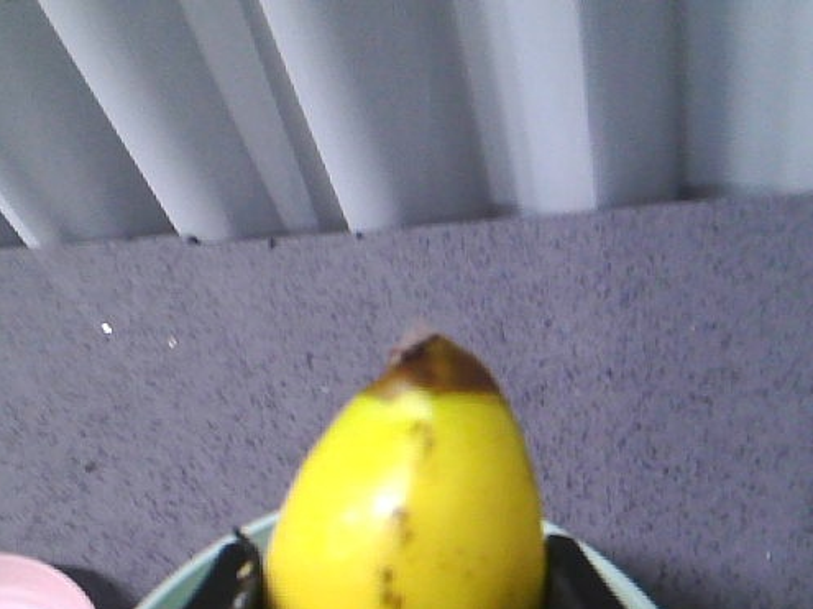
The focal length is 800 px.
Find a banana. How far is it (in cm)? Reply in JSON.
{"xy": [404, 562], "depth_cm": 8.6}
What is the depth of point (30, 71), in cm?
52.3
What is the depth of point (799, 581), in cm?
30.4
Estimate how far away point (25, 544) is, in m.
0.43
